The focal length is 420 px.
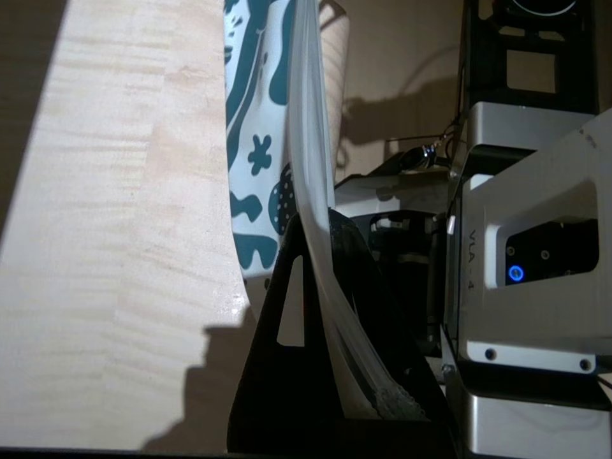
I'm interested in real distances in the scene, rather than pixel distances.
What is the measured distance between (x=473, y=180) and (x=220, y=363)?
1.109 feet

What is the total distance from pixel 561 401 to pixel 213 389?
14.13 inches

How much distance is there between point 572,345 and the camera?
1.002 ft

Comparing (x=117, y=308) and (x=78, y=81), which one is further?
(x=78, y=81)

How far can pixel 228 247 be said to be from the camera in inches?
10.48

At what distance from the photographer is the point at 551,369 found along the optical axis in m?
0.422

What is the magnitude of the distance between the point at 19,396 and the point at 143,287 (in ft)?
0.305

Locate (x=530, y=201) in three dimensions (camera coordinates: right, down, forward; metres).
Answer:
(0.180, -0.023, 0.341)

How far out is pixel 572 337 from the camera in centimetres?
27.3

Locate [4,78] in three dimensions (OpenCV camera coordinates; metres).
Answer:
(-0.205, -0.103, 0.270)

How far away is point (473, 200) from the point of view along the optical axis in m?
0.442

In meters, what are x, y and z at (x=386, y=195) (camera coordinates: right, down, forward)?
(0.160, -0.067, 0.843)

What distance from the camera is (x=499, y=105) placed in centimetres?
46.8

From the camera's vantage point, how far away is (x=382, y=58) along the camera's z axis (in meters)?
1.208

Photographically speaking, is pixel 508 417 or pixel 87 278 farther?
pixel 508 417

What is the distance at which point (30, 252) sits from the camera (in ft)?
0.815

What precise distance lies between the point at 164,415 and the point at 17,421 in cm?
8.3

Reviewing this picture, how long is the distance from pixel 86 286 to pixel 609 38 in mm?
1628

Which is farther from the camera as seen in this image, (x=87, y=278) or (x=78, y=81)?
(x=78, y=81)

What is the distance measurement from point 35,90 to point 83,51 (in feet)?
0.141

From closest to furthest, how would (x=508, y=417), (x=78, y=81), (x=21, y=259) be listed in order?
(x=21, y=259) → (x=78, y=81) → (x=508, y=417)

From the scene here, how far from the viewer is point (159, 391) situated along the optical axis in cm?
24.2

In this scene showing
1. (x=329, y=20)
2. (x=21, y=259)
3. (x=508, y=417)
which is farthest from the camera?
(x=508, y=417)
